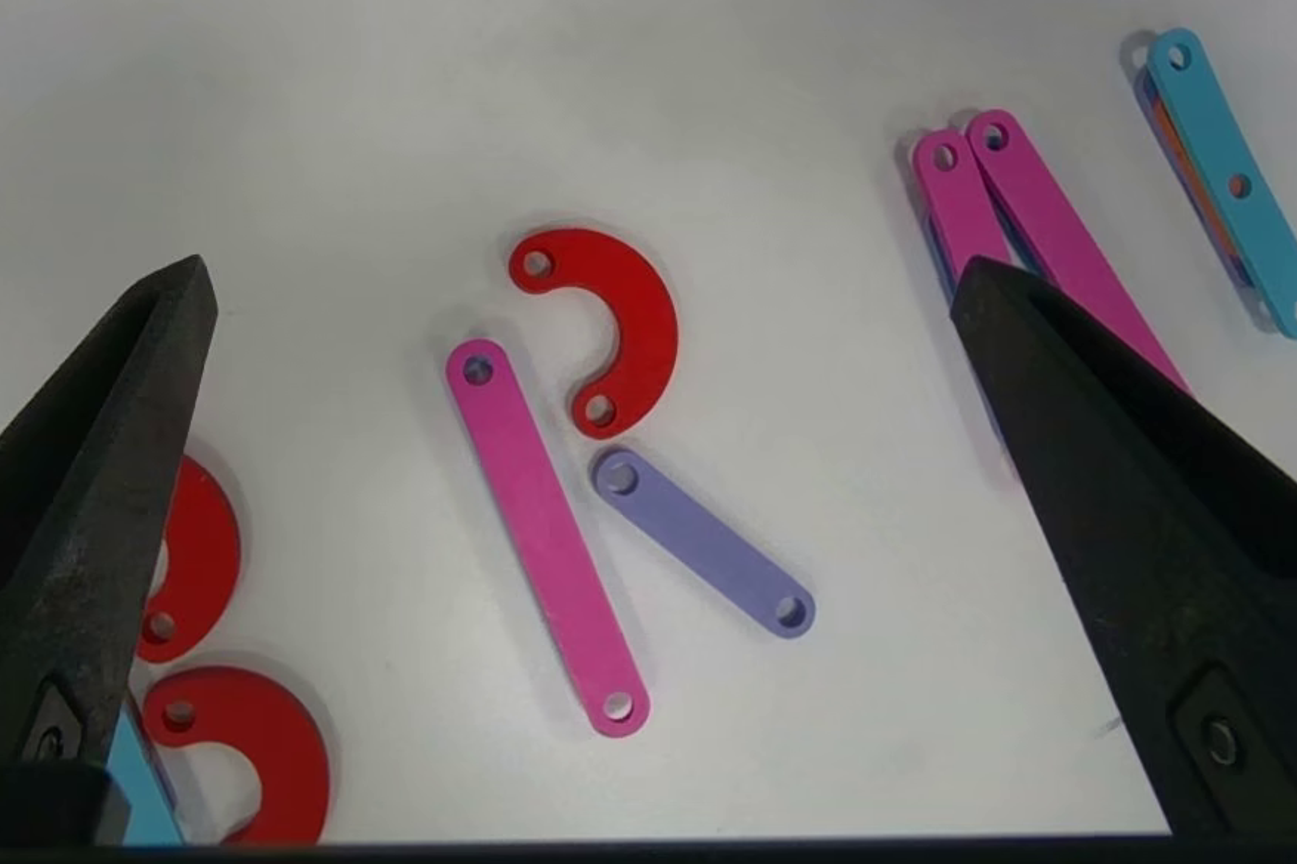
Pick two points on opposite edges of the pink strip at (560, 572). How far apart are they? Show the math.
Physical size ~ 13.2 cm
Endpoints: (465, 342), (628, 734)
Size in pixels = sqrt((628 - 465)**2 + (734 - 342)**2) = 425 px
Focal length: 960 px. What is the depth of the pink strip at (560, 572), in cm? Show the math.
Depth = focal length * physical size / size in pixels = 960 * 13.2 / 425 = 29.8 cm
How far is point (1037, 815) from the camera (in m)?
0.322
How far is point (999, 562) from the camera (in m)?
0.325
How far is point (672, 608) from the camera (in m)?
0.310
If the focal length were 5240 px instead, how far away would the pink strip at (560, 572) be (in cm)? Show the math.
Depth = focal length * physical size / size in pixels = 5240 * 13.2 / 425 = 162.7 cm
